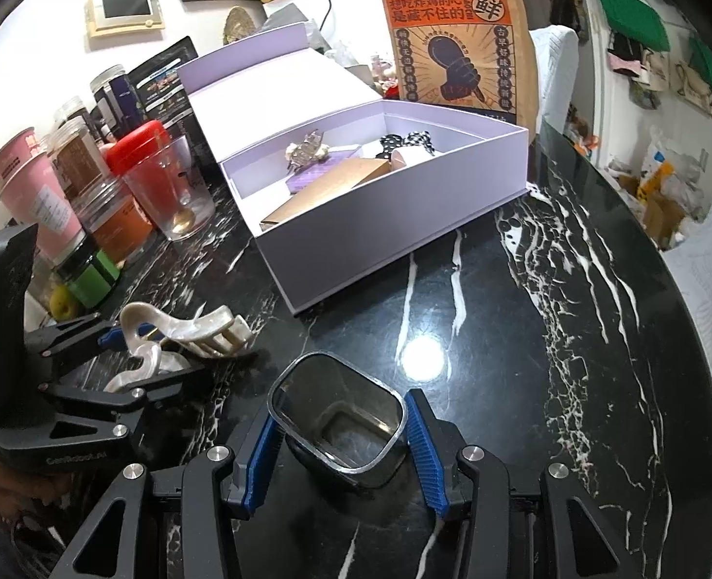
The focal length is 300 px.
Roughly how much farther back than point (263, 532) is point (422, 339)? Point (422, 339) sits 2.1 inches further back.
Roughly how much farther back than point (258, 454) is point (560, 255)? Point (560, 255) sits 3.7 inches further back.
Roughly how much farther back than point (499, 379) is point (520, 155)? Point (520, 155) sits 2.9 inches further back.
